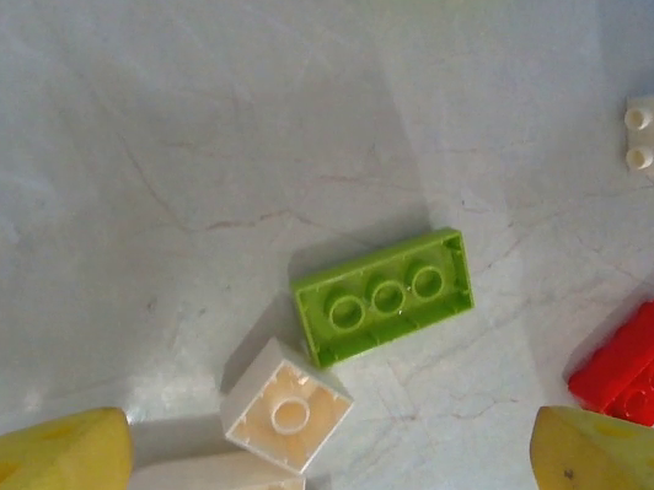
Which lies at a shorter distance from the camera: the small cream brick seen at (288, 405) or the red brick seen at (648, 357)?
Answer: small cream brick
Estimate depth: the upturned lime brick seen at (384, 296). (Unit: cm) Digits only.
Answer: 17.5
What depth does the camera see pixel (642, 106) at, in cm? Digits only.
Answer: 19.1
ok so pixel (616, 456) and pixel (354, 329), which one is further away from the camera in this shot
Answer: pixel (354, 329)
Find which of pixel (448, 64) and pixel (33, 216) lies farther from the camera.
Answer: pixel (448, 64)
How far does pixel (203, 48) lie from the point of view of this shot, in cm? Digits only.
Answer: 14.7
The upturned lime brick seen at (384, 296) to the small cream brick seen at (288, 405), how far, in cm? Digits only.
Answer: 5.1
